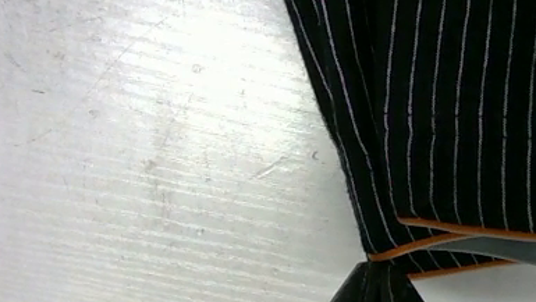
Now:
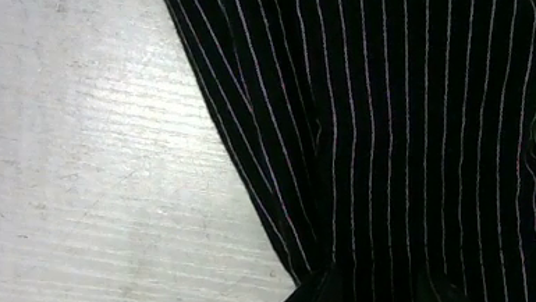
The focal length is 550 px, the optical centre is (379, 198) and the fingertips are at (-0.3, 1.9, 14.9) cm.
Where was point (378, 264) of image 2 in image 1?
[439, 137]
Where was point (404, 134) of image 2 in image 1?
out of view
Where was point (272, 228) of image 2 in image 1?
[318, 76]
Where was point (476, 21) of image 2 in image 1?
out of view
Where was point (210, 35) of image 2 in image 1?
out of view
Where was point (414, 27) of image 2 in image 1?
out of view
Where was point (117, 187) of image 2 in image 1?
[146, 36]
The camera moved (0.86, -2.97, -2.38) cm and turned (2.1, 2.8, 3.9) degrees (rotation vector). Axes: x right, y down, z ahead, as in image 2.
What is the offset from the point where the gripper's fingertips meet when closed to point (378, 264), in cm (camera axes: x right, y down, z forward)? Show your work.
Match in image 1: (439, 137)
Lens distortion: small
Corrected for the turn = (439, 137) rotated by (-2.1, -2.8, -3.9) degrees = (408, 155)
Shift in y = 155 - 264 = -109 px
Pixels from centre = 155 - 198 = -43 px
Depth = (focal length * move down - pixels from centre * move ahead) / shift = (550 * (-2.97) - (-43) * (-2.38)) / (-109) = (-1633.5 - 102.34) / (-109) = -1735.84 / (-109) = 15.9 cm
Right of the camera = (x - centre x) * depth / focal length = (378 - 379) * 15.9 / 550 = 0.0 cm
Down from the camera = (y - centre y) * depth / focal length = (264 - 198) * 15.9 / 550 = 1.9 cm
Offset = (right, down, depth) - fingertips = (0.0, 1.9, 15.9) - (-0.3, 1.9, 14.9) = (0.3, 0.0, 1.0) cm
Is that point where the fingertips would close? maybe
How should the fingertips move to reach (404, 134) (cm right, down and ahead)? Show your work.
Match in image 1: out of view, so can't triangulate
Depth: about 13.9 cm
Right of the camera = (x - centre x) * depth / focal length = (404 - 379) * 13.9 / 550 = 0.6 cm
Down from the camera = (y - centre y) * depth / focal length = (134 - 198) * 13.9 / 550 = -1.6 cm
Offset = (right, down, depth) - fingertips = (0.6, -1.6, 13.9) - (-0.3, 1.9, 14.9) = (0.9, -3.5, -1.0) cm
Is that point where the fingertips would close? no
